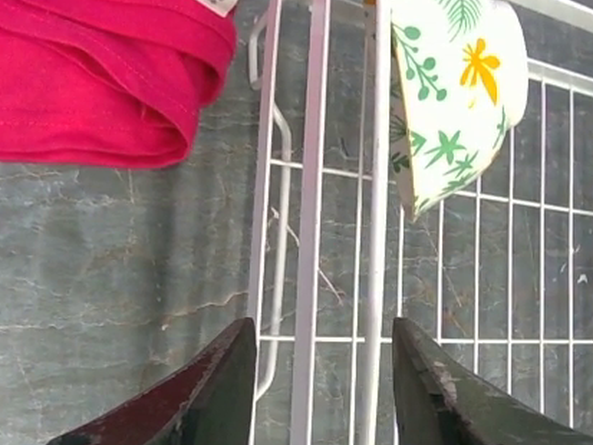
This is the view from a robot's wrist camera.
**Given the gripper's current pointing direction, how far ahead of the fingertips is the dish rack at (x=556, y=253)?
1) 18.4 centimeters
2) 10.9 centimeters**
1)

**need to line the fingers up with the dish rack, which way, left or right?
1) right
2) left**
1)

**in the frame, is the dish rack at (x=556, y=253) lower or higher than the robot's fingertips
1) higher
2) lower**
1)

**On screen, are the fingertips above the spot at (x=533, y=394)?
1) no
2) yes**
2)

